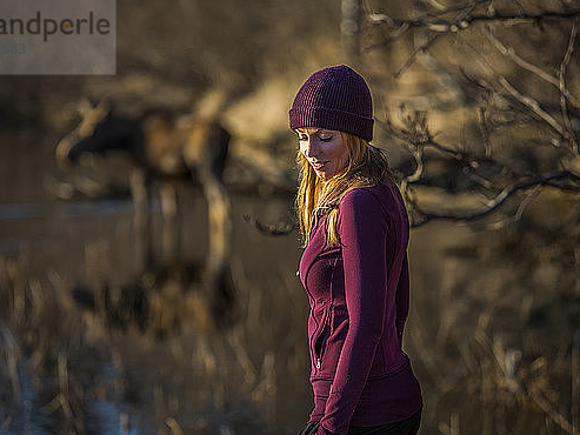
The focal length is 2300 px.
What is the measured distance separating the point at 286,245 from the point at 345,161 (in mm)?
21165

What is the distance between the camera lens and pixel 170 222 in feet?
102

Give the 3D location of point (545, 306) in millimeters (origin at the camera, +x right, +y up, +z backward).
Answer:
(2144, -746, -19278)

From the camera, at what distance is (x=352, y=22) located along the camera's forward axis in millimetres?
32006

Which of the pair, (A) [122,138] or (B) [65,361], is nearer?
(B) [65,361]

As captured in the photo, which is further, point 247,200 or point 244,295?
point 247,200

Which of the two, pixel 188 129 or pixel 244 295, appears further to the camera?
pixel 188 129

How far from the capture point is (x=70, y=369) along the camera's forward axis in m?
15.0

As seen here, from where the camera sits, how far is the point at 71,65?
153 ft

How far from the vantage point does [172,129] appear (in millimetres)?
30973

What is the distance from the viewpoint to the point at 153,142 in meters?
30.6

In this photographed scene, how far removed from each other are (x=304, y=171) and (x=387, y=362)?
0.70 m

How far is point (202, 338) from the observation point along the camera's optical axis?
1708cm

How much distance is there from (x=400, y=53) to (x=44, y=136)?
2028 centimetres

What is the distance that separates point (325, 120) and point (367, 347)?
68 cm

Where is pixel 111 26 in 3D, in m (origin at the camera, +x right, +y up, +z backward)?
(-3.50, 3.74, -44.92)

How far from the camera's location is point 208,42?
161 feet

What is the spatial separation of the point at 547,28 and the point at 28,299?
5.17 m

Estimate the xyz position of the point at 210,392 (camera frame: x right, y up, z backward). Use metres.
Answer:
(-0.49, -1.07, -14.01)

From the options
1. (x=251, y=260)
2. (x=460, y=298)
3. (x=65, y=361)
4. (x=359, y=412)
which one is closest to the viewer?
(x=359, y=412)

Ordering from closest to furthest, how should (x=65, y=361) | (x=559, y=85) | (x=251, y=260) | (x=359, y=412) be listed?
1. (x=359, y=412)
2. (x=559, y=85)
3. (x=65, y=361)
4. (x=251, y=260)

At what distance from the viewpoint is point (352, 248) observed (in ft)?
18.2

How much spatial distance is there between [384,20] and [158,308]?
8298mm
